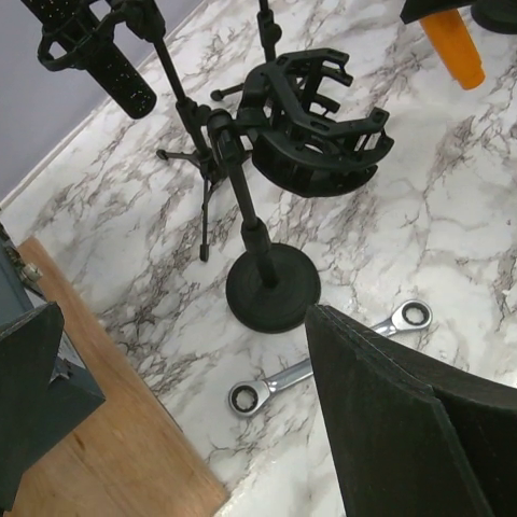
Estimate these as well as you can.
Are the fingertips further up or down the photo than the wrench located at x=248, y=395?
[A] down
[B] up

[B] up

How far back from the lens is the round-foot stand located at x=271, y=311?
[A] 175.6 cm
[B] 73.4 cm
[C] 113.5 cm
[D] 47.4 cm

[D] 47.4 cm

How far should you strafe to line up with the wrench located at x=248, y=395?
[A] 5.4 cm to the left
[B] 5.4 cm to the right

[B] 5.4 cm to the right

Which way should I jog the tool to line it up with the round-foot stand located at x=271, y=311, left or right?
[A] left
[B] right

[B] right

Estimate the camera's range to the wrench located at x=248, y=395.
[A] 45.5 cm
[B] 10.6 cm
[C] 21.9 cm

[A] 45.5 cm

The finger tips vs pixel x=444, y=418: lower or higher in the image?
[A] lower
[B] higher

[B] higher

